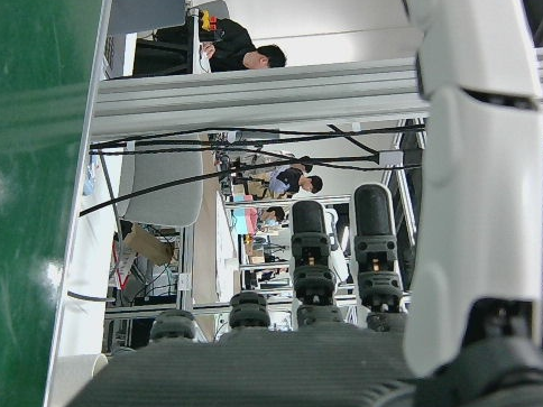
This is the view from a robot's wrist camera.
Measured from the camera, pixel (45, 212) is 284 mm away.
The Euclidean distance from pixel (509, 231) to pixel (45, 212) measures 261 mm.
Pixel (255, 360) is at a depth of 97 mm.
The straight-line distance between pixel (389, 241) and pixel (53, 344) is 188 mm.
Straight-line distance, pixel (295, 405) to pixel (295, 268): 157 mm.
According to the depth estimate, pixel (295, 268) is 239 mm from the camera.
